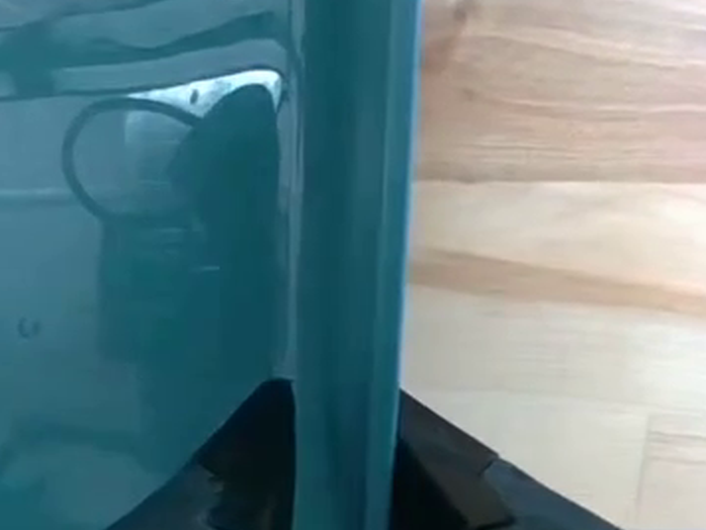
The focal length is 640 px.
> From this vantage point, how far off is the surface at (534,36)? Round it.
About 12 cm
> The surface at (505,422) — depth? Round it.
About 13 cm
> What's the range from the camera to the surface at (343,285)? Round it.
About 11 cm
